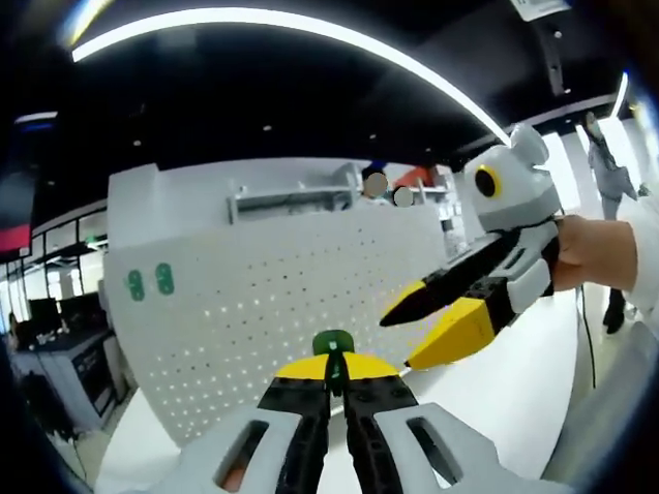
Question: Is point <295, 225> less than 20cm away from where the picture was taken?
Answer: No.

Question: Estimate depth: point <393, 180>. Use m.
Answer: 4.007m.

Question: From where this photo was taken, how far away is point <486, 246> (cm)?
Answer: 14.6cm.

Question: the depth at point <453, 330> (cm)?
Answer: 10.2cm.

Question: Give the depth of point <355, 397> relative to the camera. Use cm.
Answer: 6.3cm.

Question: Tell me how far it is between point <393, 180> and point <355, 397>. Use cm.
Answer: 434.6cm.

